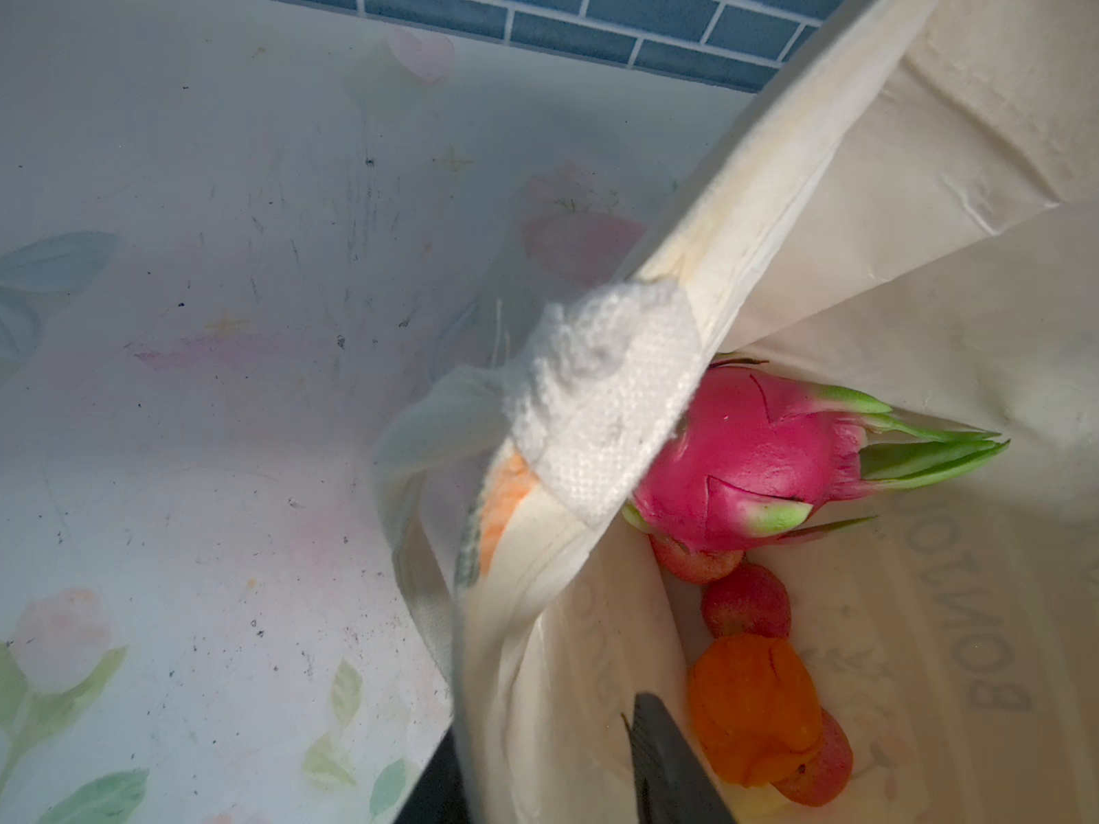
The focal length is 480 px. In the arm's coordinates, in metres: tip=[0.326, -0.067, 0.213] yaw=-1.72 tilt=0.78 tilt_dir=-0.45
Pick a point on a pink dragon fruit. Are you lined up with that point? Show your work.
Pink dragon fruit: pixel (770, 450)
Where the gripper would land if it went straight down: (465, 624)
Error right in the image ≈ 0.093 m
Error up in the image ≈ 0.066 m
Image right, in the arm's axes = (cos(yaw), sin(yaw)) = (cos(-1.72), sin(-1.72)) = (-0.149, -0.989)
Image up, in the arm's axes = (-sin(yaw), cos(yaw)) = (0.989, -0.149)
Move = error right × image right + error up × image up = 0.093 × (-0.149, -0.989) + 0.066 × (0.989, -0.149) = (0.051, -0.102) m
Target = tip + move = (0.326, -0.067) + (0.051, -0.102) = (0.377, -0.169) m
Length of the move = √(0.051² + (-0.102)²) = 0.114 m
Lined up (within 0.02 m)? 0.114 ≥ 0.02, so no
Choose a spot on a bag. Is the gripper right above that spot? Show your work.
Bag: pixel (1012, 636)
Where the gripper would land if it went straight down: (465, 624)
Error right in the image ≈ 0.238 m
Error up in the image ≈ -0.003 m
Image right, in the arm's axes = (cos(yaw), sin(yaw)) = (cos(-1.72), sin(-1.72)) = (-0.149, -0.989)
Image up, in the arm's axes = (-sin(yaw), cos(yaw)) = (0.989, -0.149)
Move = error right × image right + error up × image up = 0.238 × (-0.149, -0.989) + (-0.003) × (0.989, -0.149) = (-0.038, -0.235) m
Target = tip + move = (0.326, -0.067) + (-0.038, -0.235) = (0.288, -0.302) m
Length of the move = √((-0.038)² + (-0.235)²) = 0.238 m
Lined up (within 0.02 m)? 0.238 ≥ 0.02, so no
